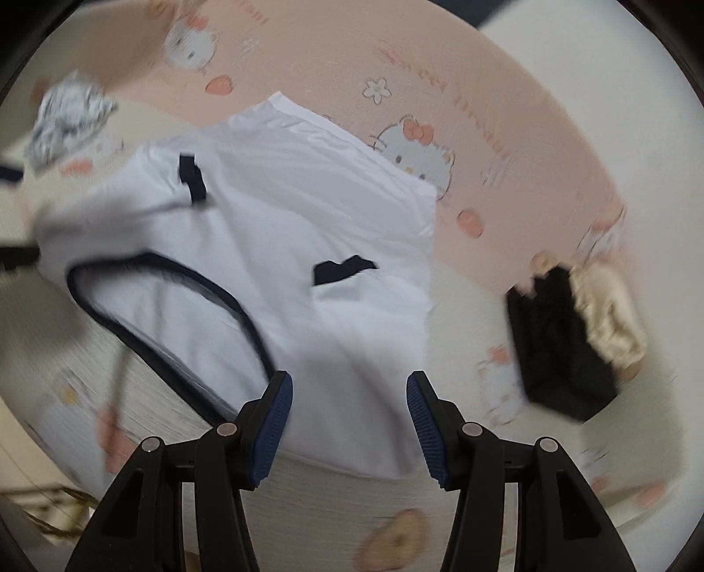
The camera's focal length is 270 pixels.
1. Between the point at (508, 427) and the point at (568, 271), which is nearer the lens? Answer in a sentence.
When the point at (568, 271) and the point at (508, 427) are compared by distance to the camera, the closer is the point at (508, 427).
2. Tell me the distance from the viewpoint to the point at (341, 418). Answer in inches. Answer in a sentence.
The point at (341, 418) has a depth from the camera of 6.9in.
3. What's the distance from my viewpoint to the point at (295, 203), in inches? Answer in a sentence.
The camera sees the point at (295, 203) at a depth of 11.1in.
4. Is the point at (291, 77) in excess of 8in from the lens?
yes
